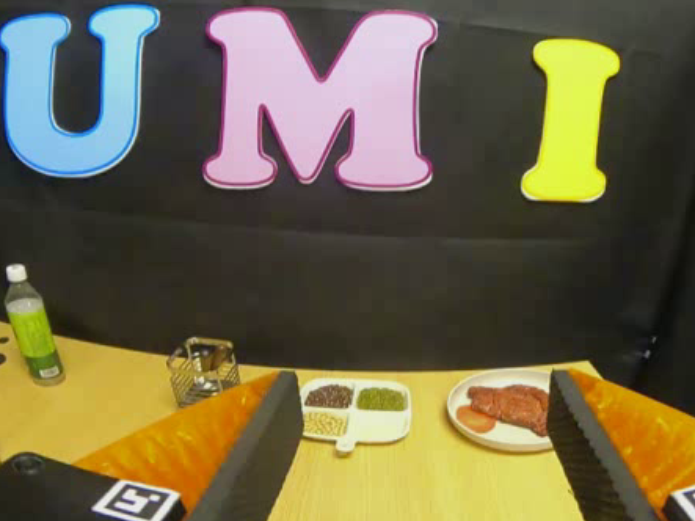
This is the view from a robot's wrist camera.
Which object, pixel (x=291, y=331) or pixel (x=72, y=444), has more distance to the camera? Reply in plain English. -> Between pixel (x=291, y=331) and pixel (x=72, y=444), the greater distance from the camera belongs to pixel (x=291, y=331).
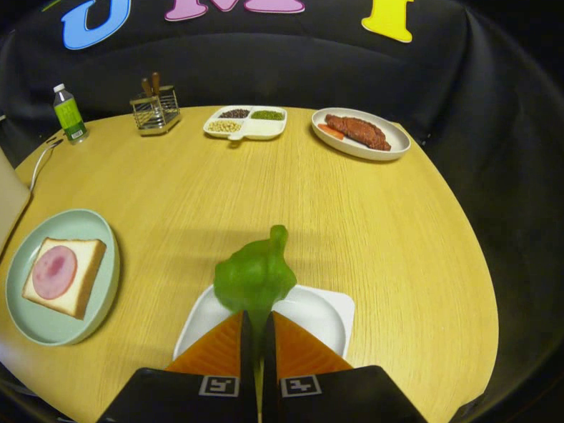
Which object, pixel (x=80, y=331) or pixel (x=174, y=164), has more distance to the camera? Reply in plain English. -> Between pixel (x=80, y=331) and pixel (x=174, y=164), the greater distance from the camera belongs to pixel (x=174, y=164).
